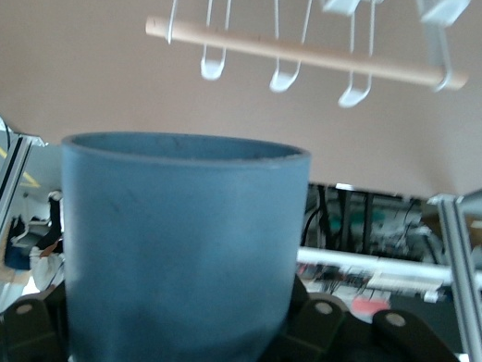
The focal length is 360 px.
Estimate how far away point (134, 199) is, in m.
0.083
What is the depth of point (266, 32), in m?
0.497
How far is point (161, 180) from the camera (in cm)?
8.2
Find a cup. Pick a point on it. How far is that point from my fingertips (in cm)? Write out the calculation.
Where the fingertips would meet: at (186, 279), depth ~ 16.4 cm
Cup: at (184, 246), depth ~ 8.5 cm
Ahead = object depth - fingertip depth = 8.5 - 16.4 = -7.9 cm
Right of the fingertips ~ 0.5 cm
Down from the fingertips ~ -3.8 cm
Distance = sqrt(ahead**2 + right**2 + down**2) = sqrt((-7.9)**2 + 0.5**2 + (-3.8)**2) = 8.8 cm
